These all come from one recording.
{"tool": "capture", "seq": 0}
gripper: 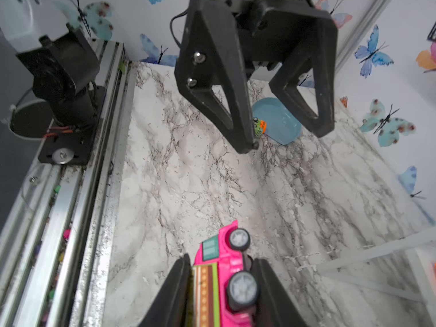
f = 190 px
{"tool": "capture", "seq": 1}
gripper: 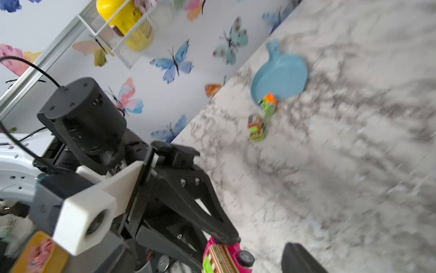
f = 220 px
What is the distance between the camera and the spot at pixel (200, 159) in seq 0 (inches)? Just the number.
16.0
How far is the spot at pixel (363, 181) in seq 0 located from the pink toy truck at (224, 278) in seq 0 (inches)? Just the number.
21.8
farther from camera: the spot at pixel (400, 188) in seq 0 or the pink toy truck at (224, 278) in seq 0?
spot at pixel (400, 188) in seq 0
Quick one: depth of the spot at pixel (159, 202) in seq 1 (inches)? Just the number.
7.5
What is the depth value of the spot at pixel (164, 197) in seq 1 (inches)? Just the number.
7.1
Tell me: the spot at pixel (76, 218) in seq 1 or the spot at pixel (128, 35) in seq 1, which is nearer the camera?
spot at pixel (76, 218) in seq 1
